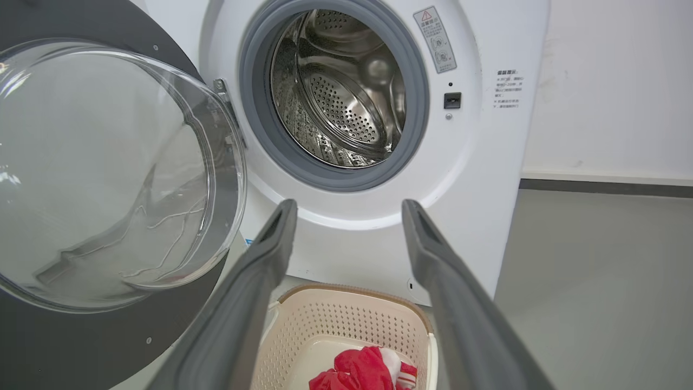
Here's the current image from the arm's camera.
From where the picture was taken, the spot at pixel x=427, y=62 is about 36 centimetres away.
The distance between the lens and the spot at pixel x=279, y=172 is 58 centimetres.
In camera coordinates, the spot at pixel x=313, y=78 has a depth of 82 centimetres.
The range from the camera to the spot at pixel x=531, y=258 is 71 centimetres.
From the lens, the spot at pixel x=465, y=298 is about 7 centimetres away.
